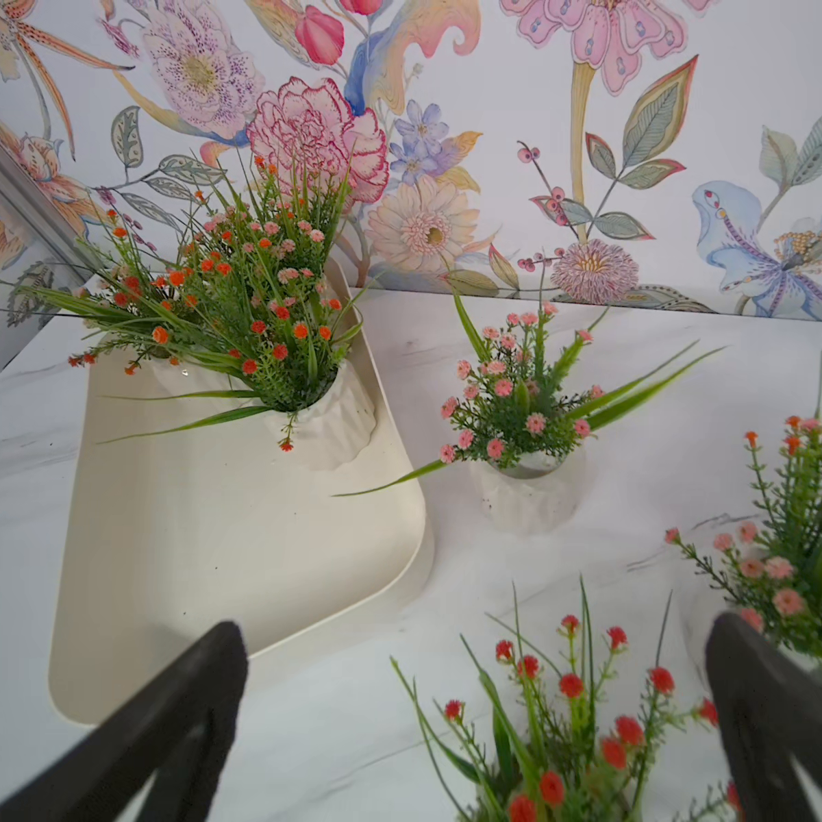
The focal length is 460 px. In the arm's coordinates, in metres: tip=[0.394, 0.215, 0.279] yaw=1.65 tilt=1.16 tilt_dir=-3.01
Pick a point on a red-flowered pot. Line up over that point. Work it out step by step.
Red-flowered pot: pixel (559, 747)
Going straight down, the gripper lands at: (520, 755)
Gap right in the image: about 0.021 m
Gap up in the image: about -0.007 m
Image right, in the arm's axes = (cos(yaw), sin(yaw)) = (cos(1.65), sin(1.65)) = (-0.079, 0.997)
Image up, in the arm's axes = (-sin(yaw), cos(yaw)) = (-0.997, -0.079)
Move = gap right * image right + gap up * image up = 0.021 * (-0.079, 0.997) + (-0.007) * (-0.997, -0.079) = (0.005, 0.021) m
Target = tip + move = (0.394, 0.215) + (0.005, 0.021) = (0.399, 0.236) m
Length of the move = sqrt(0.005^2 + 0.021^2) = 0.022 m
Lined up before the move (within 0.02 m)? 0.022 >= 0.02, so no
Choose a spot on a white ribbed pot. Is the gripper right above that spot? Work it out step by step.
White ribbed pot: pixel (328, 433)
Going straight down, the gripper lands at: (520, 755)
Gap right in the image: about -0.144 m
Gap up in the image: about 0.197 m
Image right, in the arm's axes = (cos(yaw), sin(yaw)) = (cos(1.65), sin(1.65)) = (-0.079, 0.997)
Image up, in the arm's axes = (-sin(yaw), cos(yaw)) = (-0.997, -0.079)
Move = gap right * image right + gap up * image up = -0.144 * (-0.079, 0.997) + 0.197 * (-0.997, -0.079) = (-0.185, -0.159) m
Target = tip + move = (0.394, 0.215) + (-0.185, -0.159) = (0.209, 0.056) m
Length of the move = sqrt((-0.185)^2 + (-0.159)^2) = 0.244 m
Lined up (within 0.02 m)? 0.244 >= 0.02, so no
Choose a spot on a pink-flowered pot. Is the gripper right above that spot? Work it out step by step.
Pink-flowered pot: pixel (527, 491)
Going straight down, the gripper lands at: (520, 755)
Gap right in the image: about 0.017 m
Gap up in the image: about 0.132 m
Image right, in the arm's axes = (cos(yaw), sin(yaw)) = (cos(1.65), sin(1.65)) = (-0.079, 0.997)
Image up, in the arm's axes = (-sin(yaw), cos(yaw)) = (-0.997, -0.079)
Move = gap right * image right + gap up * image up = 0.017 * (-0.079, 0.997) + 0.132 * (-0.997, -0.079) = (-0.133, 0.007) m
Target = tip + move = (0.394, 0.215) + (-0.133, 0.007) = (0.261, 0.222) m
Length of the move = sqrt((-0.133)^2 + 0.007^2) = 0.133 m
Lined up (within 0.02 m)? 0.133 >= 0.02, so no
